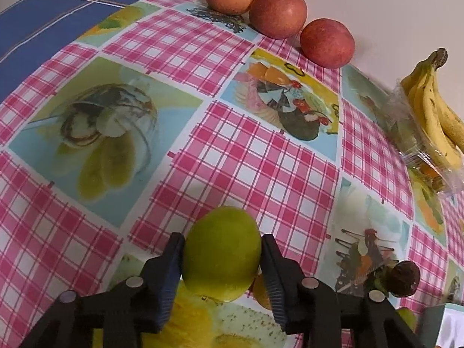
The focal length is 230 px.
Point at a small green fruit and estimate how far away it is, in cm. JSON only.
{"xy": [221, 244], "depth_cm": 9.7}
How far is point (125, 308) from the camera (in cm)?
6.2
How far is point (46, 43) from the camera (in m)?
0.161
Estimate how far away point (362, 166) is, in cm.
18.9
